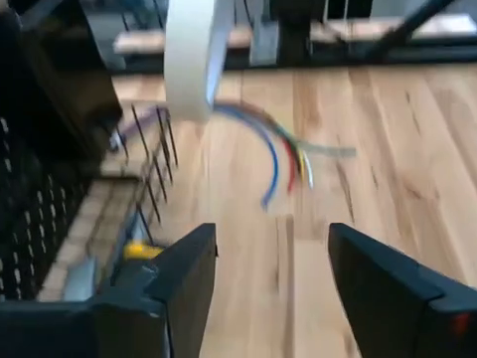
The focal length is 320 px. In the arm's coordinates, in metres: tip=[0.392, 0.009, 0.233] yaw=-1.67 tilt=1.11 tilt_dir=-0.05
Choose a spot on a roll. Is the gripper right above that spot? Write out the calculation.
Roll: pixel (191, 60)
Going straight down, the gripper lands: below the picture
Error right in the picture ≈ -0.033 m
Error up in the picture ≈ 0.075 m
Picture right, in the arm's axes = (cos(yaw), sin(yaw)) = (cos(-1.67), sin(-1.67)) = (-0.099, -0.995)
Picture up, in the arm's axes = (-sin(yaw), cos(yaw)) = (0.995, -0.099)
Move = error right * picture right + error up * picture up = -0.033 * (-0.099, -0.995) + 0.075 * (0.995, -0.099) = (0.078, 0.025) m
New position = tip + move = (0.392, 0.009) + (0.078, 0.025) = (0.470, 0.034) m
Distance to move = sqrt(0.078^2 + 0.025^2) = 0.082 m
Lined up (within 0.02 m)? 0.082 >= 0.02, so no
